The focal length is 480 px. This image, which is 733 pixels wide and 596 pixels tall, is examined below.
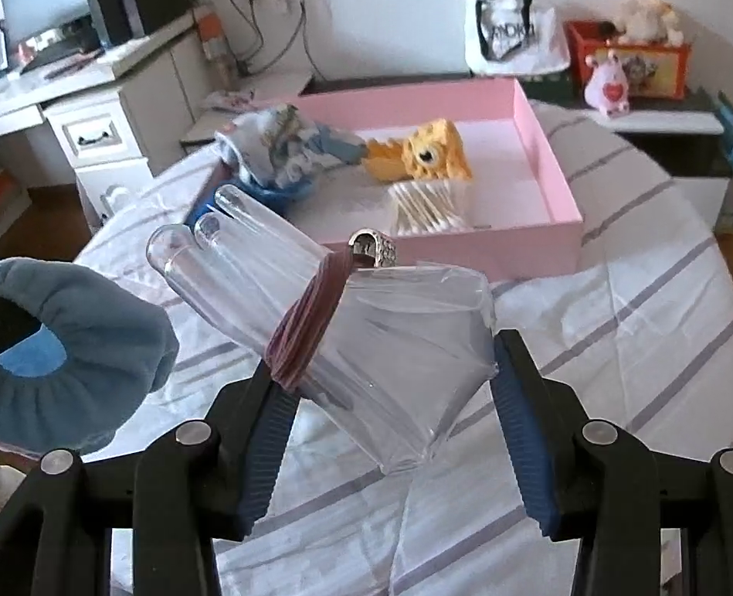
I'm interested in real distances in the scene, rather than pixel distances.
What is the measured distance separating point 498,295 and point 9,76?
6.570 feet

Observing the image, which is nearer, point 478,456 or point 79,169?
point 478,456

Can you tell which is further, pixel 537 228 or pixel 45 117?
pixel 45 117

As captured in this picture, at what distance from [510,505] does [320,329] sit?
173mm

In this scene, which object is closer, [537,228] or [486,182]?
[537,228]

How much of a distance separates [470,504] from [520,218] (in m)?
0.22

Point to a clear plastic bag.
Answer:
[392, 342]

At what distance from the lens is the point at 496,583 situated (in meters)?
0.19

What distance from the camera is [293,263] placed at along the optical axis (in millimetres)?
107

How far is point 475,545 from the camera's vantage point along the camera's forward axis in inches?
7.90

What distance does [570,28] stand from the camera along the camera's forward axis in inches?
43.37

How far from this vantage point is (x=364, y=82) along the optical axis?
1.36 metres

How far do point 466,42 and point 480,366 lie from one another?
1340mm

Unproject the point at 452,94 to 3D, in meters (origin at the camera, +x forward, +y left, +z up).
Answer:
(0.453, -0.088, 0.207)

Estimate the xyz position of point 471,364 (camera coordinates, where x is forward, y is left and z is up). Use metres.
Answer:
(0.111, -0.025, -0.016)

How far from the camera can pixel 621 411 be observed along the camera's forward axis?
0.23m

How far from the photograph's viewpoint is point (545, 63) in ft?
3.61

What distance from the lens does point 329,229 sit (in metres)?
0.38
